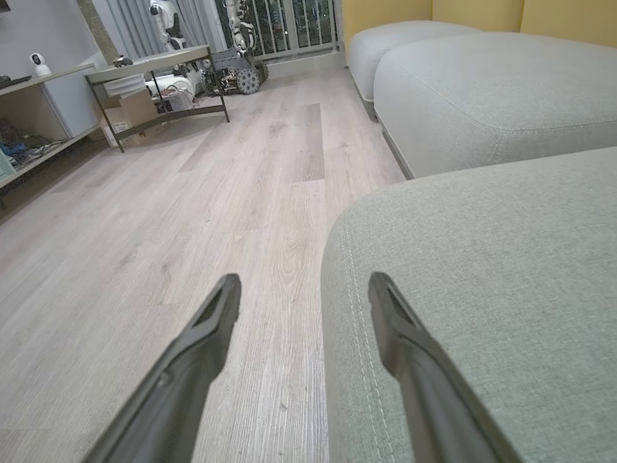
Given the spot at pixel (x=225, y=149) and the spot at pixel (x=173, y=94), the farther one from the lens is the spot at pixel (x=173, y=94).
The extra depth of the spot at pixel (x=52, y=39) over the spot at pixel (x=241, y=199) is 90 cm.
The camera is separated from the spot at pixel (x=554, y=146) by 52 cm.
The image puts the spot at pixel (x=93, y=140) at a depth of 238 cm.
The spot at pixel (x=225, y=149) lies at a distance from the spot at pixel (x=52, y=39) of about 164 cm.
